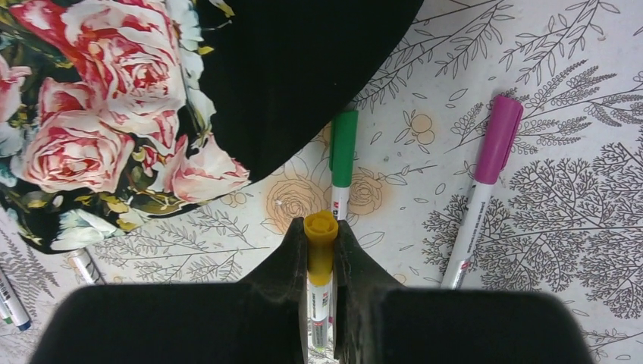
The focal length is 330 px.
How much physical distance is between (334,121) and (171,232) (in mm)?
148

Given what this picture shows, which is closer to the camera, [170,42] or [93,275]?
[170,42]

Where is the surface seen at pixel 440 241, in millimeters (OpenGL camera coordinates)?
(67, -32, -190)

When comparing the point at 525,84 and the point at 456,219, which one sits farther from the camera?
the point at 456,219

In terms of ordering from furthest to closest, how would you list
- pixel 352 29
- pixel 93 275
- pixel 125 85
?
pixel 93 275 → pixel 125 85 → pixel 352 29

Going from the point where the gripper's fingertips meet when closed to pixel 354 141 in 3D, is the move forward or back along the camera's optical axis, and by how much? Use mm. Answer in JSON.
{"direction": "forward", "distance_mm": 22}

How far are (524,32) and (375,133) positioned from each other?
80 mm

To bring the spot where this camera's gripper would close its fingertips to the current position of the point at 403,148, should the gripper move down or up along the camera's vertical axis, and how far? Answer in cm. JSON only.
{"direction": "up", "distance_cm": 3.8}

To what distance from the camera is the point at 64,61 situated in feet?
0.606

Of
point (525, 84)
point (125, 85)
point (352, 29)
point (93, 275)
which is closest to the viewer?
point (352, 29)

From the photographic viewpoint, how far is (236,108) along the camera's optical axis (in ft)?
0.498

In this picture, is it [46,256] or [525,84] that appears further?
[46,256]

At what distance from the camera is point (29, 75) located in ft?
0.621

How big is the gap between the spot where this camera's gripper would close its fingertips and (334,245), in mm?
43

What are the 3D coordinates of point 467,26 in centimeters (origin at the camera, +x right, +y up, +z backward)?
(6.5, 7.3, -14.9)

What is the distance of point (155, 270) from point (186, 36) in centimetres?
19.0

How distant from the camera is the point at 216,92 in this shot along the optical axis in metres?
0.148

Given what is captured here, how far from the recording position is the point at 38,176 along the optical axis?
185 mm

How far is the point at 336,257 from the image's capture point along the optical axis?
9.7 centimetres

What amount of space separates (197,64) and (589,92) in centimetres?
17.6

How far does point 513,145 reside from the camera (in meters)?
0.162

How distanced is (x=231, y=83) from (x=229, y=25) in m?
0.024

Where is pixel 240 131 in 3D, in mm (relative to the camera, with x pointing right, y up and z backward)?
(-40, 26, -158)

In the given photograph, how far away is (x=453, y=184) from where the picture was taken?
0.177m

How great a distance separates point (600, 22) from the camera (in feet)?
0.450

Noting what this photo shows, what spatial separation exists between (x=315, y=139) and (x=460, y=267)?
0.359 ft

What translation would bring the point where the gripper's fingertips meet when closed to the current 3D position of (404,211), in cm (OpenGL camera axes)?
(4.7, 0.2, -4.0)
